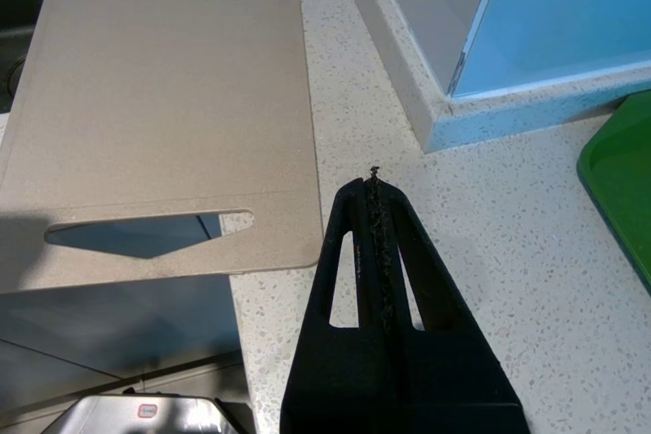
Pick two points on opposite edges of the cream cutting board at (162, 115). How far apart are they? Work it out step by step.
Real span ~ 25.4 cm
Endpoints: (6, 129), (309, 103)
Apparent span = sqrt((309 - 6)**2 + (129 - 103)**2) = 304 px
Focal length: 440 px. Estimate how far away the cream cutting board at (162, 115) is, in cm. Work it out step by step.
Distance from the camera = focal length * real span / apparent span = 440 * 25.4 / 304 = 36.8 cm
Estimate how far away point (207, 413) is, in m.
0.831
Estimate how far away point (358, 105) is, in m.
0.388
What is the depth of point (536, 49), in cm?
31.3
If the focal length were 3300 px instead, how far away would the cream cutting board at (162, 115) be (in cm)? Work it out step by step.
Distance from the camera = focal length * real span / apparent span = 3300 * 25.4 / 304 = 275.7 cm
